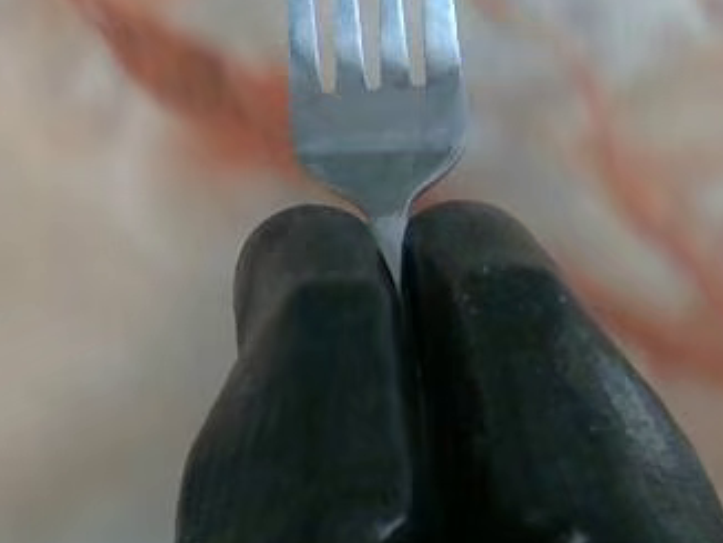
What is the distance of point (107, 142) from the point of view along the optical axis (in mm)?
152

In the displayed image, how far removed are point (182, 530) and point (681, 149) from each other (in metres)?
0.114

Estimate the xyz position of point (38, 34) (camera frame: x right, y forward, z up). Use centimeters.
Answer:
(-6.3, 16.8, 4.6)

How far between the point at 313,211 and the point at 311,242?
0.036ft

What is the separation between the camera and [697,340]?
130 mm

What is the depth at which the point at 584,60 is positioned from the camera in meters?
0.161

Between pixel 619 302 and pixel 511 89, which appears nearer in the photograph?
pixel 619 302

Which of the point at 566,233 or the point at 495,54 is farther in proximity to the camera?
the point at 495,54

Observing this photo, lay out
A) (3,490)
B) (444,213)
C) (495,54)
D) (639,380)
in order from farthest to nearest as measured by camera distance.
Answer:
(495,54) → (3,490) → (444,213) → (639,380)

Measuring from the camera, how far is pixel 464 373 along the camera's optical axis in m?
0.069

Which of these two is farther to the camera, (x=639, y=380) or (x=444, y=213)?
(x=444, y=213)

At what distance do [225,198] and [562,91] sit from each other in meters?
0.061

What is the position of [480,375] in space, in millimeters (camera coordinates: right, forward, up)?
(9, 67, -8)

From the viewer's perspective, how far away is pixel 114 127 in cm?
15.4

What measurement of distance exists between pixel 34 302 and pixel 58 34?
62 millimetres

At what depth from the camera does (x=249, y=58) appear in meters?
0.162

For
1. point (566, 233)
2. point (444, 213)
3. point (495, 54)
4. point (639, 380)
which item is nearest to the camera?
point (639, 380)

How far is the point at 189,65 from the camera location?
0.162 metres

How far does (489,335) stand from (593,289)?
6.8cm

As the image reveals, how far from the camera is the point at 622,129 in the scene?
5.98 inches

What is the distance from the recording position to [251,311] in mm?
82

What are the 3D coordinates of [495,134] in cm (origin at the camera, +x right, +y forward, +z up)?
(2.2, 15.0, 2.3)
